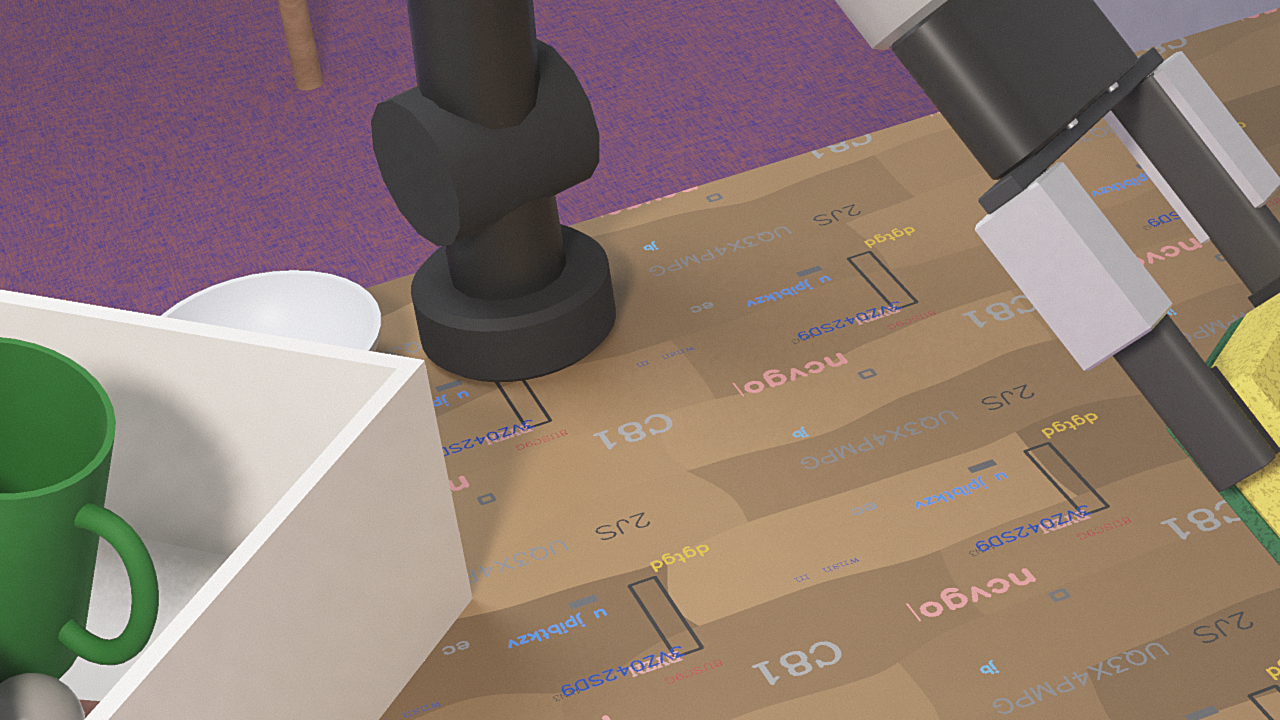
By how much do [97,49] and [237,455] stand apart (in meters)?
1.940

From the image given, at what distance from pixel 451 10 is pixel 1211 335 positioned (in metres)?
0.368

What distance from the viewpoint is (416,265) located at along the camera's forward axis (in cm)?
260.8

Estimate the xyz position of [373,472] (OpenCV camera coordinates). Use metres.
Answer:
(-0.103, 0.043, 1.109)

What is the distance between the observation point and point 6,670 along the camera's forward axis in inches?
42.43

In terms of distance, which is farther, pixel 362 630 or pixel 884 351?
pixel 884 351

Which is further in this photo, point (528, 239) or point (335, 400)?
point (528, 239)

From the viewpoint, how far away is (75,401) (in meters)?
1.085

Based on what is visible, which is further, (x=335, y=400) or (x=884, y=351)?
(x=884, y=351)

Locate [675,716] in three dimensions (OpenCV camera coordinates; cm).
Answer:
(1.4, 13.9, 112.0)

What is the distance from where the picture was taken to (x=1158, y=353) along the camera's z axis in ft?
2.864

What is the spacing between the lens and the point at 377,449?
3.640 feet

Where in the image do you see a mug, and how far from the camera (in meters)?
[60, 518], 1.038 meters

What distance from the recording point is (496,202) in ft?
4.207

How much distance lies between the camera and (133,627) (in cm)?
105.9

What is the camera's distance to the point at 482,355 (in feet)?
4.328

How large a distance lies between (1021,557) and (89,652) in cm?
37.5

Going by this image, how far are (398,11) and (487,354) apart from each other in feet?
5.823
